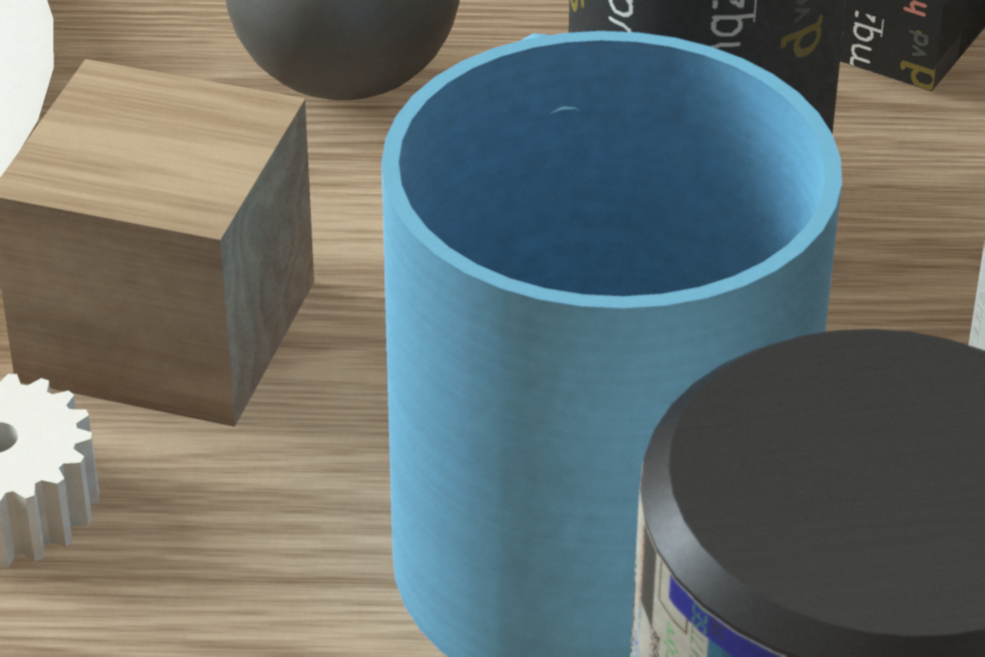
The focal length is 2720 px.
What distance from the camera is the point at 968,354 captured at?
42.3cm

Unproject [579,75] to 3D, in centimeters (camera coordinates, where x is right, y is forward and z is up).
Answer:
(1.7, 51.5, 4.8)

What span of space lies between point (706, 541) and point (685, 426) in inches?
0.97

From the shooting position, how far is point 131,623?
0.53 metres

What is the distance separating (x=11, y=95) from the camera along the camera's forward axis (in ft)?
2.10

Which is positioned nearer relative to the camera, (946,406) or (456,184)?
(946,406)

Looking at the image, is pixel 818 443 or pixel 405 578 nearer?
pixel 818 443

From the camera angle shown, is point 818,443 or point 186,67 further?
point 186,67

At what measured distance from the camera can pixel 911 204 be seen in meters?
0.63

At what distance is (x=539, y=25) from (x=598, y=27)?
124 millimetres

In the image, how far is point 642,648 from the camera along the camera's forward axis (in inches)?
16.35

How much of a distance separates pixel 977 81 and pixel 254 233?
0.20 meters

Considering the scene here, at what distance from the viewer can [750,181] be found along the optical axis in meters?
0.52

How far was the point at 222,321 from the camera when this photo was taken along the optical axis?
0.56 meters

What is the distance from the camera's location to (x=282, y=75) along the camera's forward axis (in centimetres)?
64.3

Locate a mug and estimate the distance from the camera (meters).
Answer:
[565,372], 0.461 meters

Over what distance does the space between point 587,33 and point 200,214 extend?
0.09m

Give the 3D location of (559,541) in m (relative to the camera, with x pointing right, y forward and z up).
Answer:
(0.012, 0.487, -0.038)
